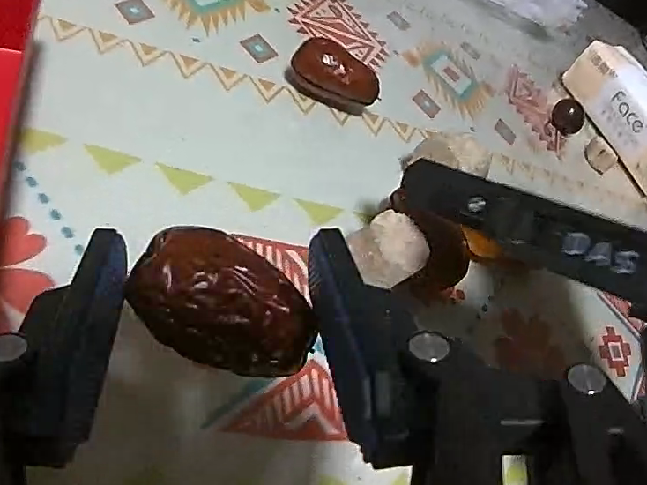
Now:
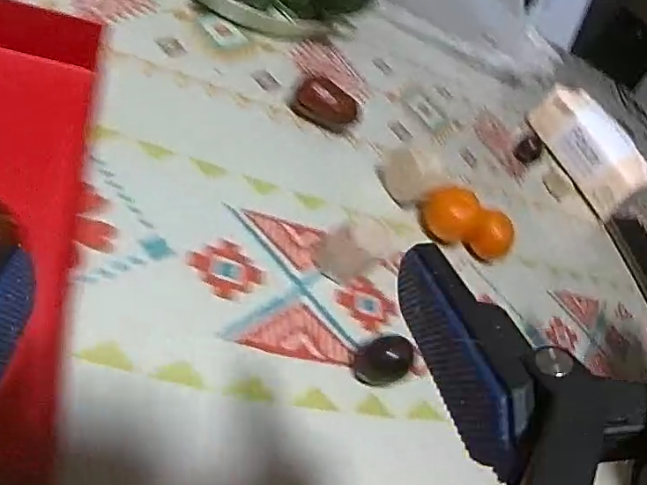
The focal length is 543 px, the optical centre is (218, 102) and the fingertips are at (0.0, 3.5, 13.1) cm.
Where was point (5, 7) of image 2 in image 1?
out of view
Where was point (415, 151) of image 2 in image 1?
[445, 128]
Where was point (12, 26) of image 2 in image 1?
out of view
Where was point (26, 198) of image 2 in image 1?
out of view
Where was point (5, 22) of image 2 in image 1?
out of view
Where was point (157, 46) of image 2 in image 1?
[117, 12]
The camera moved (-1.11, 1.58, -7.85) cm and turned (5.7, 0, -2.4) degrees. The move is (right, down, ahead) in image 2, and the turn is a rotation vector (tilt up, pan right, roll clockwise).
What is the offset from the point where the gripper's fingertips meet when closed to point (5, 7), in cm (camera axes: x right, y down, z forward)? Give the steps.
Same point in image 1: out of view, so can't triangulate
Depth: about 27.8 cm
Right of the camera: about -11.6 cm
Down from the camera: about -5.2 cm
From the fingertips = (right, down, depth) - fingertips = (-11.6, -5.2, 27.8) - (0.0, 3.5, 13.1) = (-11.6, -8.7, 14.7) cm
Between the fingers? no
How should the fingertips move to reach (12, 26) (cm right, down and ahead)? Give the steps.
Same point in image 1: out of view, so can't triangulate
Depth: about 28.7 cm
Right of the camera: about -11.5 cm
Down from the camera: about -4.3 cm
From the fingertips = (right, down, depth) - fingertips = (-11.5, -4.3, 28.7) - (0.0, 3.5, 13.1) = (-11.5, -7.8, 15.6) cm
Between the fingers? no
